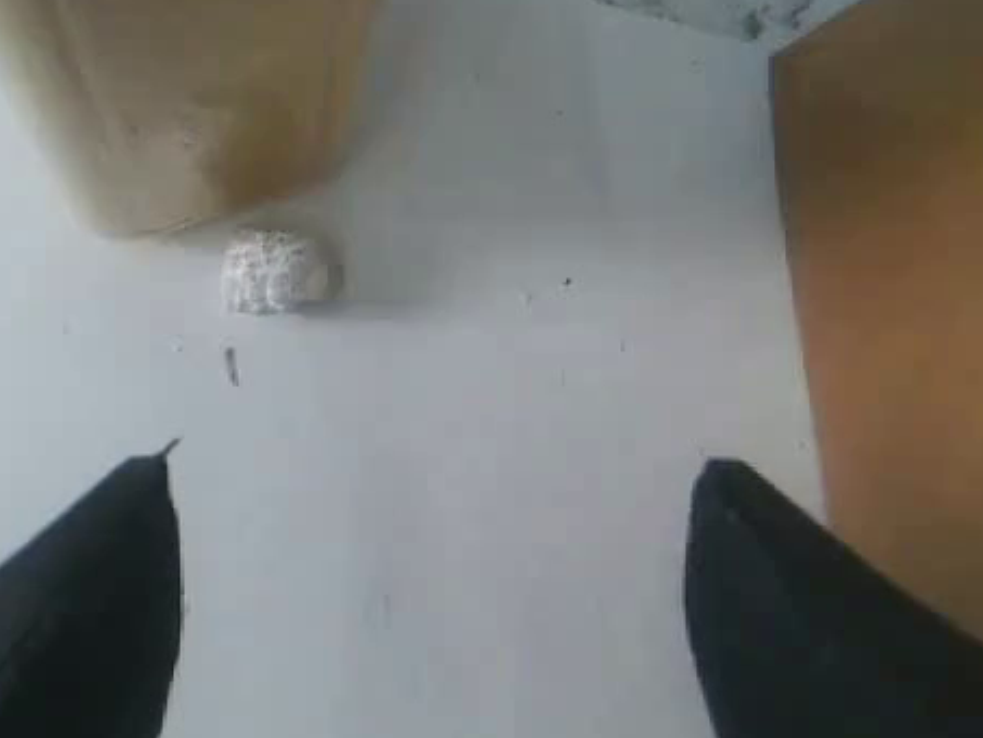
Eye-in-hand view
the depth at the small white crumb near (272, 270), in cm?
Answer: 20.5 cm
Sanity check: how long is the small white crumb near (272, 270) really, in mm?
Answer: 23 mm
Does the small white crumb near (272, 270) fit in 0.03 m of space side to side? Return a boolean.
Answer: True
